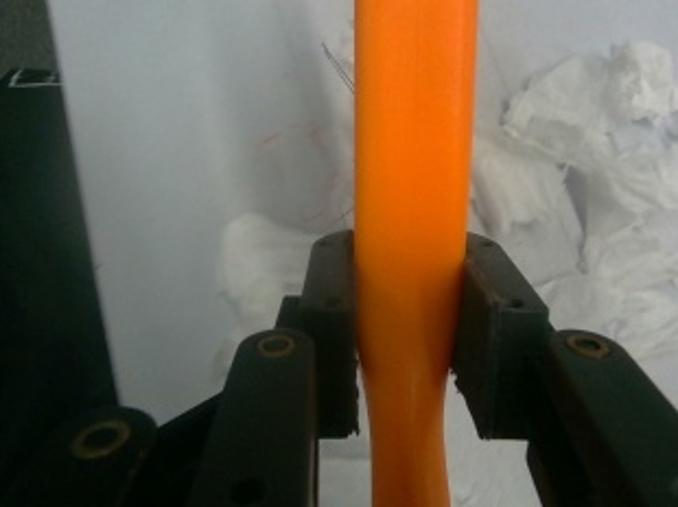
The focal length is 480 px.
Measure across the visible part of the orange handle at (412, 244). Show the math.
True size ≈ 2.1 cm
Edge pixels: (357, 244), (464, 245)
Apparent size = √((464 − 357)² + (245 − 244)²) = 107 px
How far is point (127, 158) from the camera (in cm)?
21.4
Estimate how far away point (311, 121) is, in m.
0.220
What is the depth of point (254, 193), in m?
0.212
